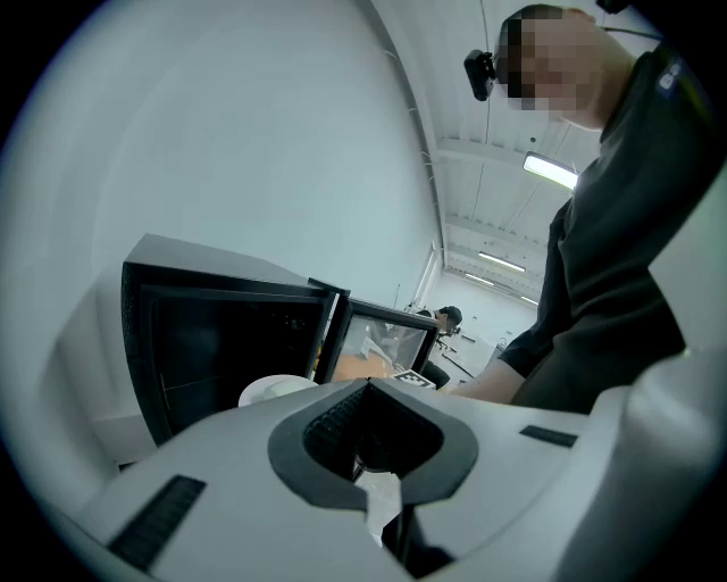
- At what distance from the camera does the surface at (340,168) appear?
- 0.90 m.
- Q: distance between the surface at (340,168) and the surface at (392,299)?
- 1.91 m.
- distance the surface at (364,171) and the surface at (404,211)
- 0.92 m.
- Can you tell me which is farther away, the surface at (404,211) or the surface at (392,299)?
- The surface at (392,299).
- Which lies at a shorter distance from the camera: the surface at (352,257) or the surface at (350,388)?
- The surface at (350,388).
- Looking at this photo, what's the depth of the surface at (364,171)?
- 1.07 m.
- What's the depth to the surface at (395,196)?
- 1.57 m.
